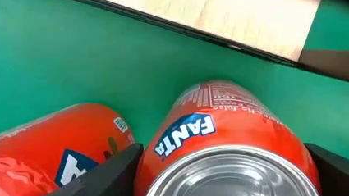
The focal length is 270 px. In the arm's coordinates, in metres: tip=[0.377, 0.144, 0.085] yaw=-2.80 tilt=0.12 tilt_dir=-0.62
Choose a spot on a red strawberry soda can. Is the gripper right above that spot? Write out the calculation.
Red strawberry soda can: at (228, 188)
Spot straight below the gripper: (228, 159)
Offset right in the image ~ -0.001 m
Offset up in the image ~ 0.007 m (measured in the arm's xy plane; from this camera angle, the point appears below the landing spot)
Image right, in the arm's axes = (cos(yaw), sin(yaw)) = (cos(-2.80), sin(-2.80)) = (-0.942, -0.335)
Image up, in the arm's axes = (-sin(yaw), cos(yaw)) = (0.335, -0.942)
Move = offset right * image right + offset up * image up = -0.001 * (-0.942, -0.335) + 0.007 * (0.335, -0.942) = (0.003, -0.006) m
Goal = tip + move = (0.377, 0.144) + (0.003, -0.006) = (0.380, 0.138) m
Distance to move = sqrt(0.003**2 + (-0.006)**2) = 0.007 m
Lined up (within 0.02 m)? 0.007 < 0.02, so yes
